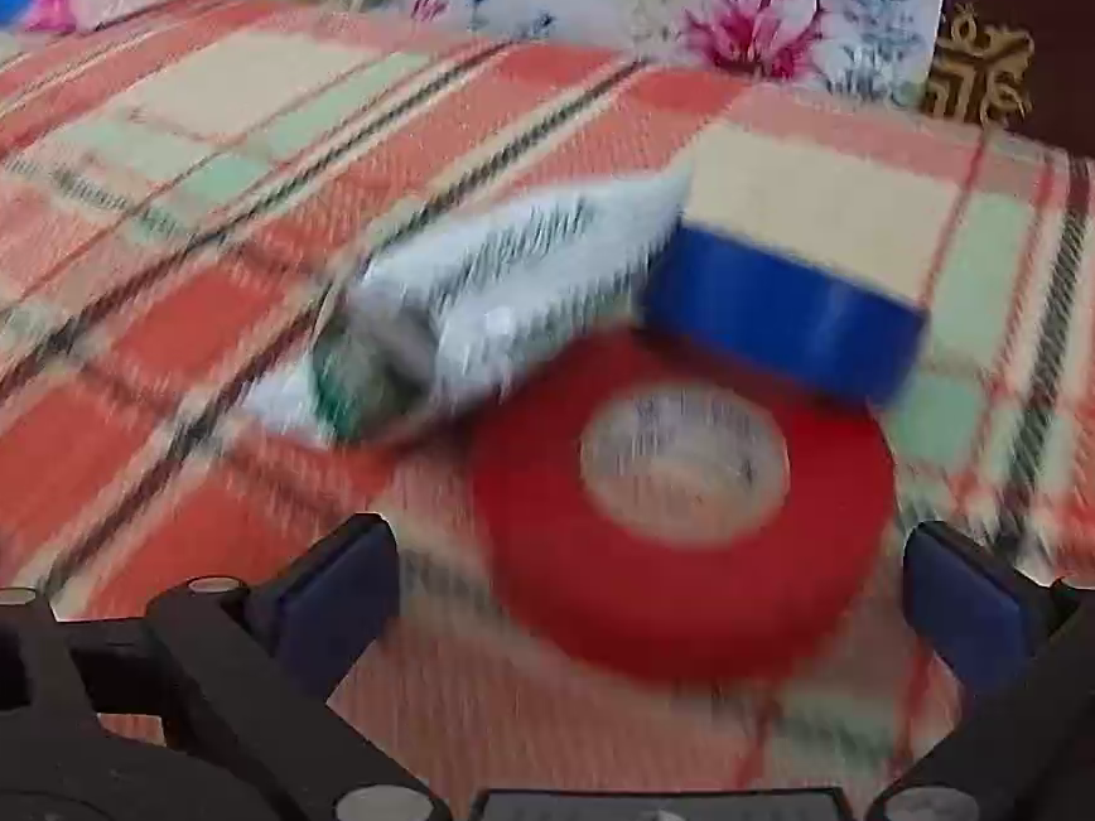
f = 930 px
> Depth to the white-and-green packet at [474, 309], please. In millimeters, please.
137 millimeters.
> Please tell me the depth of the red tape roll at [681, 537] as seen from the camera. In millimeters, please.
144 millimeters.
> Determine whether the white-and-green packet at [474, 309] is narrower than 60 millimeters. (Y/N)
Y.
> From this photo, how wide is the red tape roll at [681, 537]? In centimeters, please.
6.8 centimeters.
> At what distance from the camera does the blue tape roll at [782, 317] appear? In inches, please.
6.3 inches.
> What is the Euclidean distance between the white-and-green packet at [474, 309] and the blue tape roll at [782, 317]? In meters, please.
0.054 meters.
